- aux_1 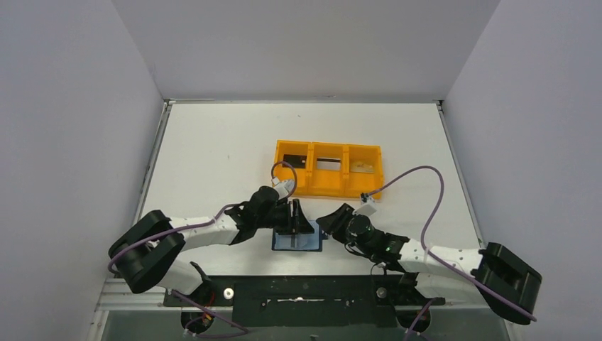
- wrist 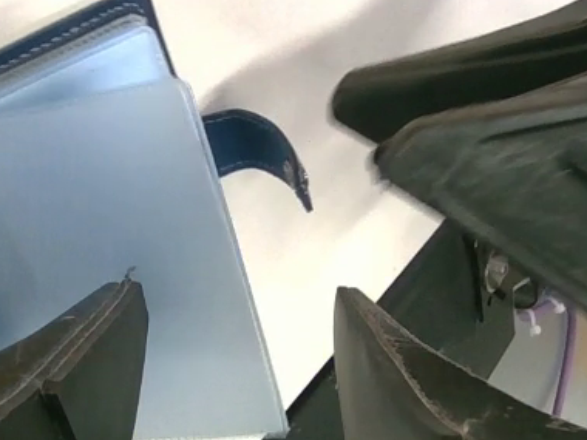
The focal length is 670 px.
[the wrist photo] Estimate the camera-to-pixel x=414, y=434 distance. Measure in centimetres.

I'd say 7.2 cm.

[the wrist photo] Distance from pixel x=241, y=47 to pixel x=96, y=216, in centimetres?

Around 8.4 cm.

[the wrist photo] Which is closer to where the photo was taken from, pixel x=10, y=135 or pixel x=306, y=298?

The closer one is pixel x=10, y=135.

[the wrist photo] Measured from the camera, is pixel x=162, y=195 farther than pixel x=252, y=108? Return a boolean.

false

